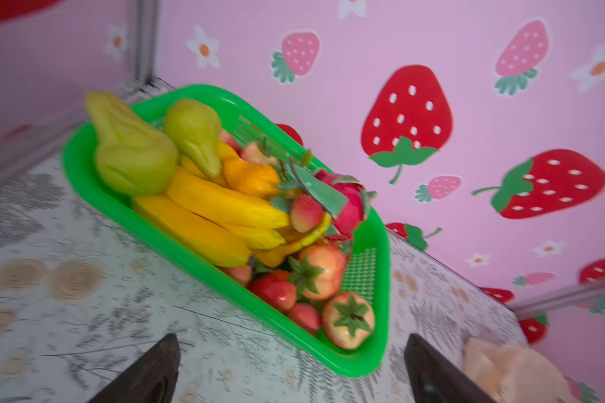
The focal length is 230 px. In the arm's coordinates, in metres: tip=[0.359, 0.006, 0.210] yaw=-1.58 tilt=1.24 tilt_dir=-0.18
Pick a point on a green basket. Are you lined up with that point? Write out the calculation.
Green basket: at (368, 269)
Going straight down, the gripper lands at: (198, 401)
Offset right in the picture: about 0.201 m
Offset up in the picture: about 0.151 m
Picture right, in the arm's axes = (cos(yaw), sin(yaw)) = (cos(-1.58), sin(-1.58)) = (-0.009, -1.000)
Picture up, in the arm's axes = (-sin(yaw), cos(yaw)) = (1.000, -0.009)
Move = offset right * picture right + offset up * picture up = 0.201 * (-0.009, -1.000) + 0.151 * (1.000, -0.009) = (0.149, -0.202) m
New position = tip + move = (0.359, 0.006) + (0.149, -0.202) = (0.508, -0.196) m
Length of the move = sqrt(0.149^2 + (-0.202)^2) = 0.251 m
Lined up (within 0.02 m)? 0.251 >= 0.02, so no
